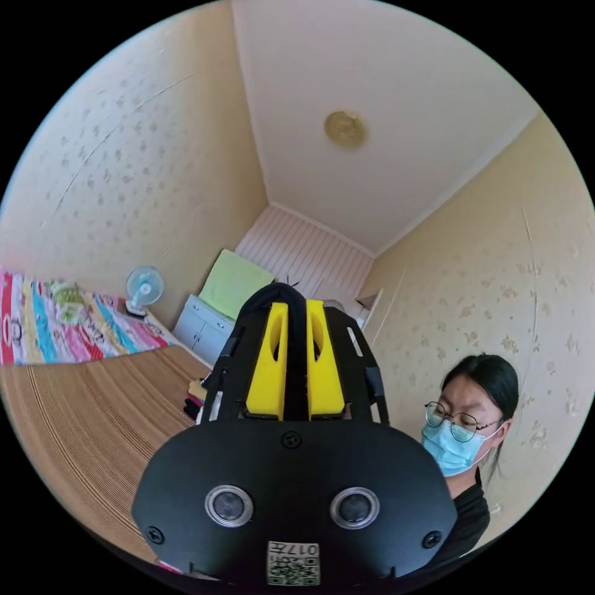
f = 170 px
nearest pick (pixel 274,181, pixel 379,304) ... pixel 379,304
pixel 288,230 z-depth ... 2.8 meters
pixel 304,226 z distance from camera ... 2.8 meters
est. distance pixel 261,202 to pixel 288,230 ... 0.7 meters
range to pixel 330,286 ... 2.6 meters
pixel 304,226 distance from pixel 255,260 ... 1.0 meters
